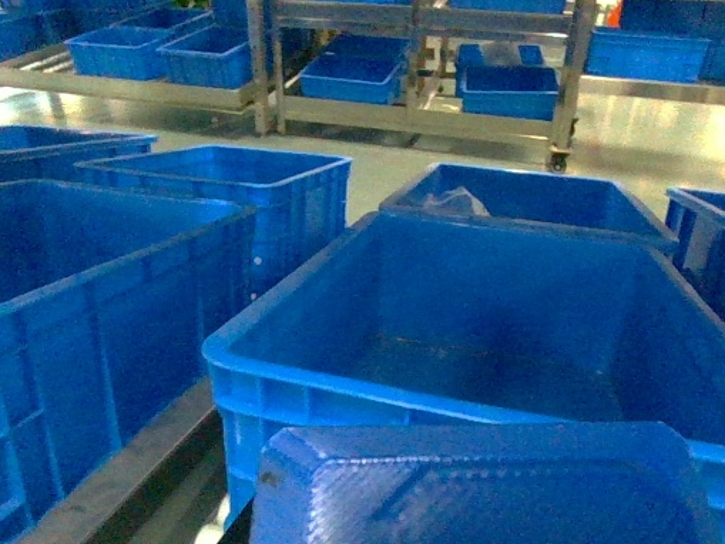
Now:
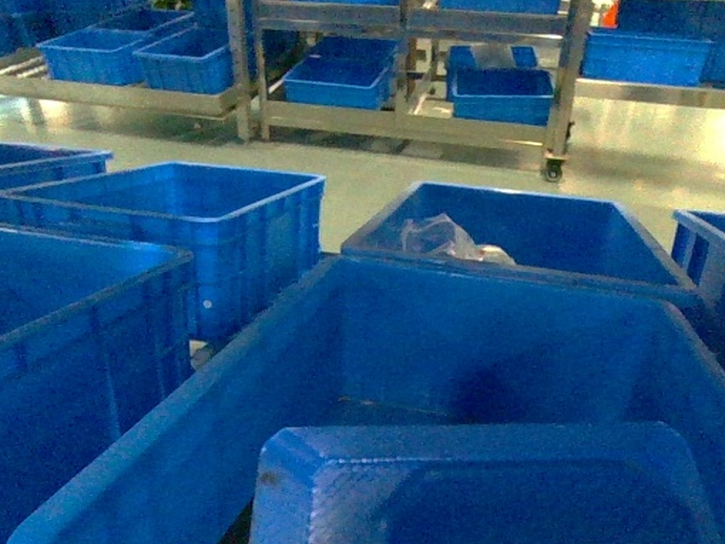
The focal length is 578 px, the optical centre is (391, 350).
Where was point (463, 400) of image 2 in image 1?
[481, 336]
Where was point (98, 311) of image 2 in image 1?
[196, 243]
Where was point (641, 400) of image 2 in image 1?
[631, 328]
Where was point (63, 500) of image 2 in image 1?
[226, 331]
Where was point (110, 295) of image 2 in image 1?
[201, 232]
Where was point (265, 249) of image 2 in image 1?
[304, 217]
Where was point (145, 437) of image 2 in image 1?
[268, 305]
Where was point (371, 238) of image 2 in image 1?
[400, 203]
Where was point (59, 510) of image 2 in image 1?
[225, 335]
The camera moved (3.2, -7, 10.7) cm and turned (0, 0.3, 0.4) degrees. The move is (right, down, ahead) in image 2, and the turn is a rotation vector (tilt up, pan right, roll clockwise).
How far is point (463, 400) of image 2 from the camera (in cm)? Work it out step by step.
Match in image 1: (481, 336)
Lens distortion: small
Corrected for the turn = (481, 336) rotated by (0, -0.3, -0.4) degrees = (478, 335)
Shift in y = 335 - 400 = -65 px
Pixels from centre = 335 - 350 = -15 px
Depth = (focal length * move down - pixels from centre * move ahead) / shift = (578 * (-7) - (-15) * 10.7) / (-65) = (-4046 - (-160.5)) / (-65) = -3885.5 / (-65) = 59.8 cm
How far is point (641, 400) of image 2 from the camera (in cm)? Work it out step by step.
Match in image 1: (631, 328)
Lens distortion: small
Corrected for the turn = (631, 328) rotated by (0, -0.3, -0.4) degrees = (627, 326)
Shift in y = 326 - 400 = -74 px
Pixels from centre = 326 - 350 = -24 px
Depth = (focal length * move down - pixels from centre * move ahead) / shift = (578 * (-7) - (-24) * 10.7) / (-74) = (-4046 - (-256.8)) / (-74) = -3789.2 / (-74) = 51.2 cm
